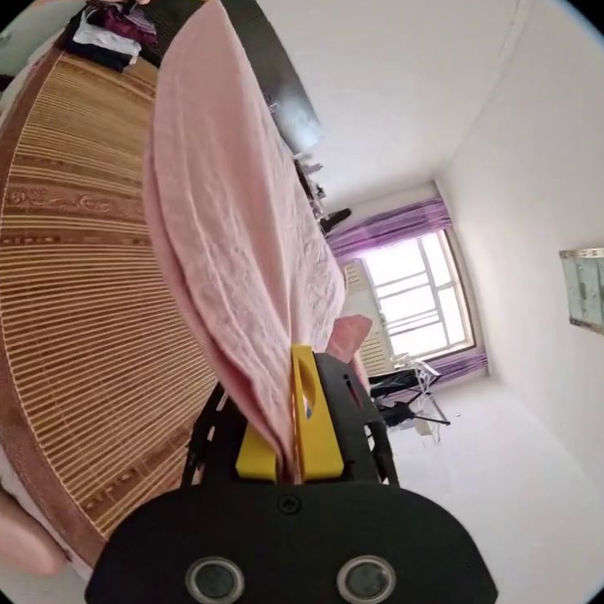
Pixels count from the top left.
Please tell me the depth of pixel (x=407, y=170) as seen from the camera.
3.51 m.
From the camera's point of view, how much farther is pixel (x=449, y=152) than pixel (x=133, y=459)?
2.73 m.
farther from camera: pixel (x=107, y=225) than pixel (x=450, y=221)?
No.
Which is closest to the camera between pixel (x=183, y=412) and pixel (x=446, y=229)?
Pixel (x=183, y=412).
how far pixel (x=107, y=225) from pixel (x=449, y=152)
4.59 m.
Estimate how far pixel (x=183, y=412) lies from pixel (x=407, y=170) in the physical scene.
4.54 m.
